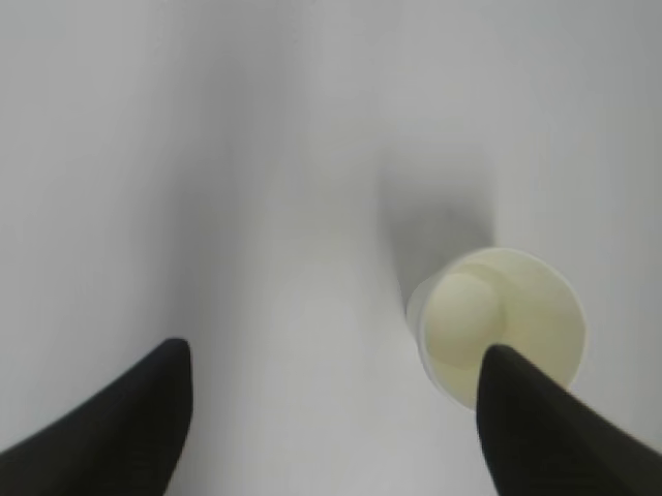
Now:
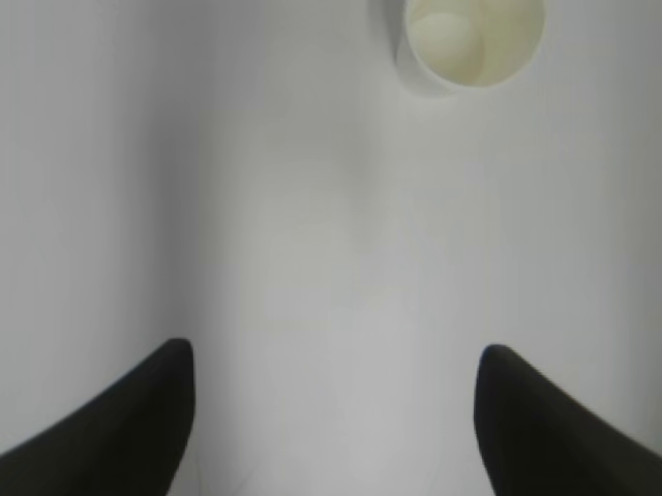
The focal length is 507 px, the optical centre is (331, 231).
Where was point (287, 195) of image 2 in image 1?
[272, 471]
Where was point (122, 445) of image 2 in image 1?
on the gripper
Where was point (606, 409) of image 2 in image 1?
out of view
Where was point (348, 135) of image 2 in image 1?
[348, 402]
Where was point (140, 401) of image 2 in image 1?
on the gripper
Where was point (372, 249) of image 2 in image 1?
out of view
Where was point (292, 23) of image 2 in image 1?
[293, 273]
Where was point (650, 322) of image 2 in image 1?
out of view
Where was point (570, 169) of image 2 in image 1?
hidden
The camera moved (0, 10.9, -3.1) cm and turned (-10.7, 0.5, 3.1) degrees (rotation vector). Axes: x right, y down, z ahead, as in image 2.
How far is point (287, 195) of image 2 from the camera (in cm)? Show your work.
In image 1: (272, 471)
Lens distortion: small
Corrected for the turn = (272, 471) rotated by (10.7, -0.5, -3.1) degrees = (281, 366)
Parallax in y = 366 - 195 = 171 px
Pixels from centre = 366 - 231 = 135 px
Depth = (focal length * move down - pixels from centre * move ahead) / parallax = (507 * 10.9 - 135 * (-3.1)) / 171 = (5526.3 - (-418.5)) / 171 = 5944.8 / 171 = 34.8 cm
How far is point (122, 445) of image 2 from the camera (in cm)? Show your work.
In image 1: it moves with the camera, so can't triangulate
Estimated depth: about 8.3 cm
